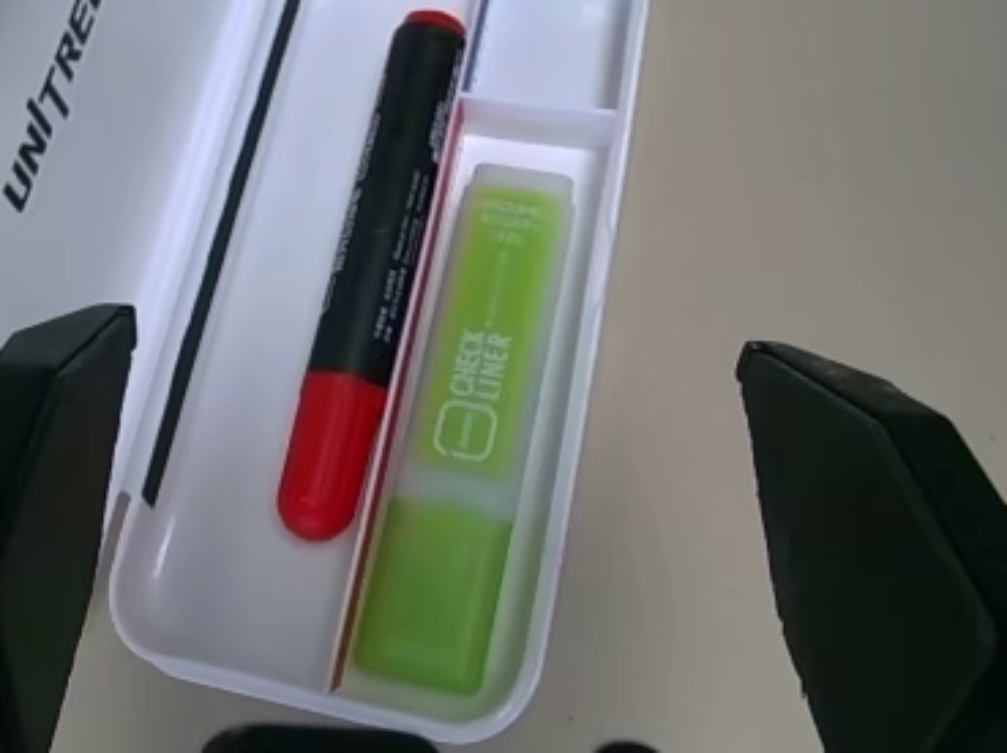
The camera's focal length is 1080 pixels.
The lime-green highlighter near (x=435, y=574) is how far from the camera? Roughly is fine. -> about 8 inches
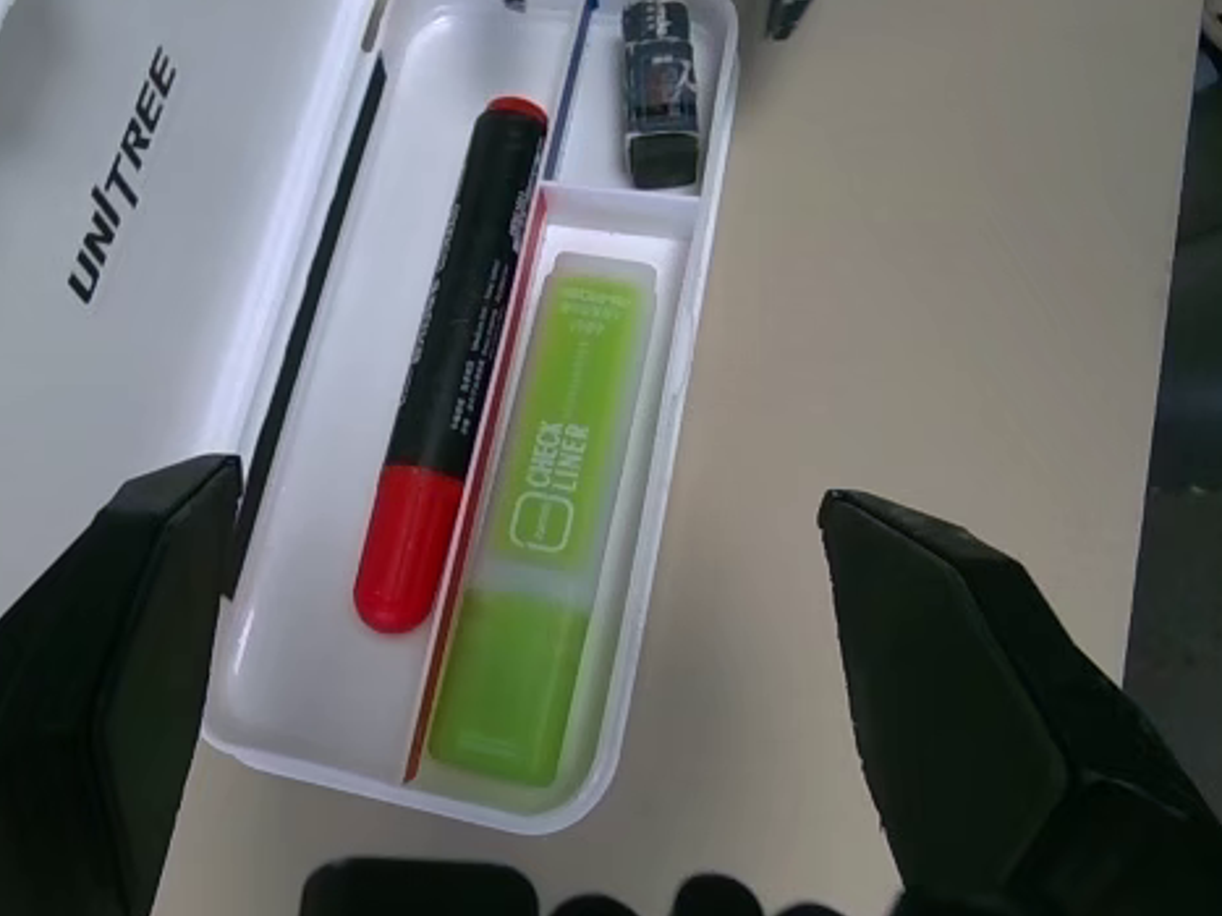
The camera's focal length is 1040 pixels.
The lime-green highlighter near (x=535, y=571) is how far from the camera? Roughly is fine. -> about 8 inches
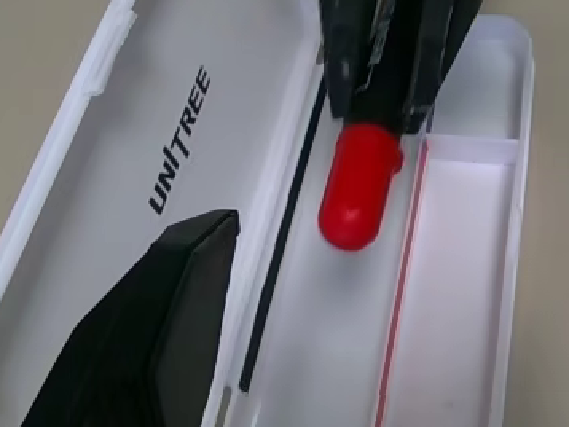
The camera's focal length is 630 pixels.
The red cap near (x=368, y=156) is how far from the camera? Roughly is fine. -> about 7 inches
